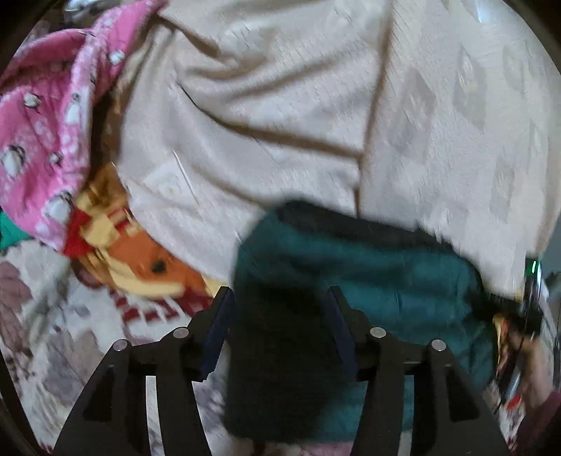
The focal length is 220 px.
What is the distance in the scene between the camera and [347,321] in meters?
0.082

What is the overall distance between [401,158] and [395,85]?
0.352 feet

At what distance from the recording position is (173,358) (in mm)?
60

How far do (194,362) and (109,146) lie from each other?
1.464 ft

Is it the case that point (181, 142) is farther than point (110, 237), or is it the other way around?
point (181, 142)

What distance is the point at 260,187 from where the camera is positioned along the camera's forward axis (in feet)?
0.947

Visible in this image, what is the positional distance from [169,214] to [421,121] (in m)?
0.397

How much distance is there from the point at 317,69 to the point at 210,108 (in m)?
0.175

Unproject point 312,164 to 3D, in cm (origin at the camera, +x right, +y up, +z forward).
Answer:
(4.8, 10.5, 30.6)

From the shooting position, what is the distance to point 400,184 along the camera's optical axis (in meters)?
0.277

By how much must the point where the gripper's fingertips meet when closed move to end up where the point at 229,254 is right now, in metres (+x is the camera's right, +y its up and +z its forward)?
(-0.068, 0.009, 0.153)

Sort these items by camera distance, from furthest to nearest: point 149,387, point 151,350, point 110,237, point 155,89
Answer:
1. point 155,89
2. point 110,237
3. point 149,387
4. point 151,350

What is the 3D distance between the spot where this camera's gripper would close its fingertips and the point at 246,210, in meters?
0.202

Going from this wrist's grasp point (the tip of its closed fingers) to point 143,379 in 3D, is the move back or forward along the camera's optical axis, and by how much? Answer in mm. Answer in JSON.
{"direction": "back", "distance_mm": 72}

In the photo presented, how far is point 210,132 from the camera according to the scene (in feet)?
0.932

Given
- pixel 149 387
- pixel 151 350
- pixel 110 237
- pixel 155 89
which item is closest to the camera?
pixel 151 350

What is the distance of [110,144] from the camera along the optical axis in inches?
11.76

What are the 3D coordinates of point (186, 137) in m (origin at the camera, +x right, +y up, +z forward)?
(-0.142, 0.148, 0.279)

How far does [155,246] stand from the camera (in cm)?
25.8

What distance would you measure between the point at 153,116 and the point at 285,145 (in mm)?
252

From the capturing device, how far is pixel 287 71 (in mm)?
251

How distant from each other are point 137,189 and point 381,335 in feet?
1.154

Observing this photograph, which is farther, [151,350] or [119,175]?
[119,175]

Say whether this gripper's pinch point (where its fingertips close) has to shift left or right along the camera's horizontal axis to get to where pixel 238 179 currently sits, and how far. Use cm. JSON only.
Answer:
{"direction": "left", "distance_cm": 5.7}

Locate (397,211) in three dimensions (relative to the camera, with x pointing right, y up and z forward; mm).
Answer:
(179, 37, 296)

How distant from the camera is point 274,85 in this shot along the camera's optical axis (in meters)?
0.264

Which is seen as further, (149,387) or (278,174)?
(278,174)
